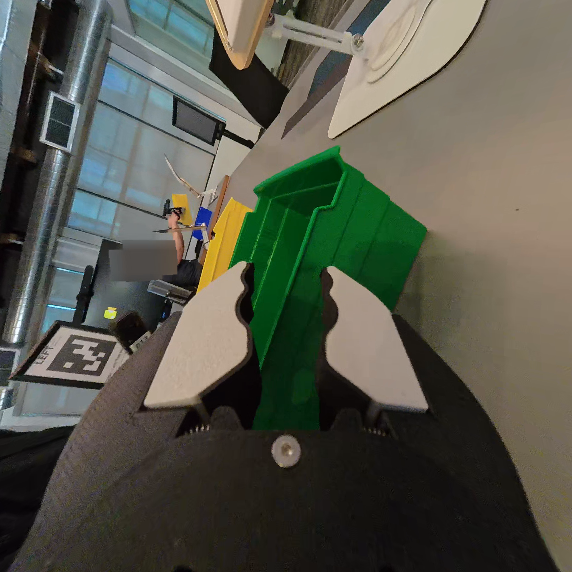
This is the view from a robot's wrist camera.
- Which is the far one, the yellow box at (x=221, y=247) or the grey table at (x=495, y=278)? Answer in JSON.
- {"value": "yellow box"}
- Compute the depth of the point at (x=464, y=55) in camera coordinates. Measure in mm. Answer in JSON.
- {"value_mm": 199}
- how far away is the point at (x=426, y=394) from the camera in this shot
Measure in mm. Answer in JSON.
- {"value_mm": 64}
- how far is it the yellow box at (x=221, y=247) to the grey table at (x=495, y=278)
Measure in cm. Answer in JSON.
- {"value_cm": 51.5}
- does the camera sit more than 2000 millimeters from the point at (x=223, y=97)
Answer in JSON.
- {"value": true}
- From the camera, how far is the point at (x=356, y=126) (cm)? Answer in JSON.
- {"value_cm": 32.9}
